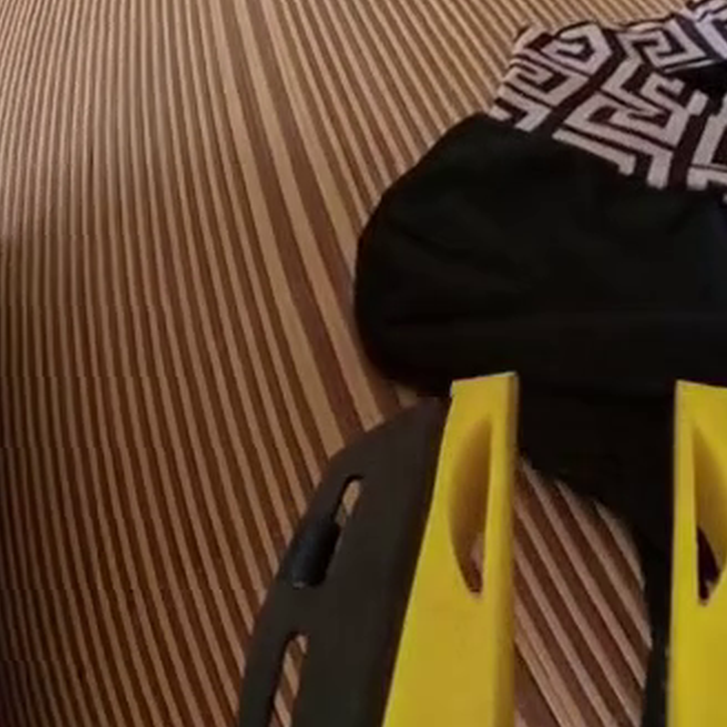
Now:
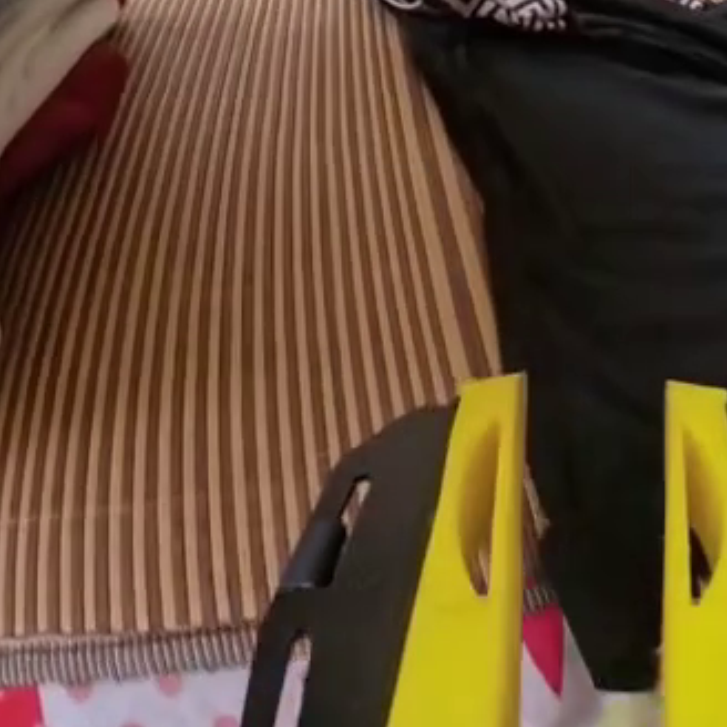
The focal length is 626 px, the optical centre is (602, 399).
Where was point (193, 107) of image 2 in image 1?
[56, 365]
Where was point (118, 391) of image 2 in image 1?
out of view
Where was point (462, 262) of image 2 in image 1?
hidden
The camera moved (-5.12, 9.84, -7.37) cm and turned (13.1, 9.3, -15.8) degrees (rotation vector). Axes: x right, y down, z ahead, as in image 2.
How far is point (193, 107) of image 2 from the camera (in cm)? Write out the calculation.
Match in image 1: (56, 365)
Lens distortion: too large to triangulate
Estimated depth: about 23.5 cm
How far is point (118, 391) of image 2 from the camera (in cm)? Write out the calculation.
Match in image 1: out of view, so can't triangulate
Estimated depth: about 16.2 cm
